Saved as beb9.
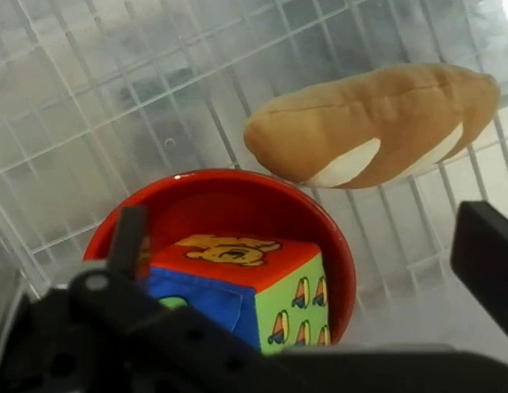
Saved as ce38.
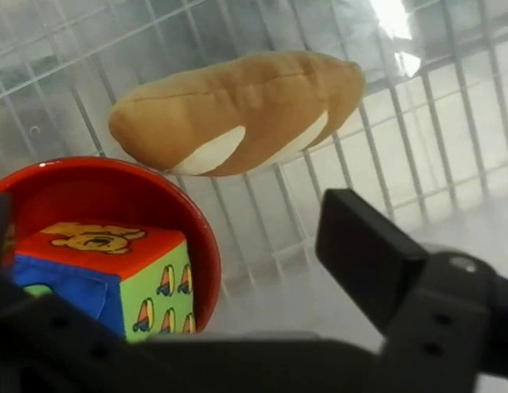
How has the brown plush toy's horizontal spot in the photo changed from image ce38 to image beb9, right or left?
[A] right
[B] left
A

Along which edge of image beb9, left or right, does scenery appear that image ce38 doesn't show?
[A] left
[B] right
A

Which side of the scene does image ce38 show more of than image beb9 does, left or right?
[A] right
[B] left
A

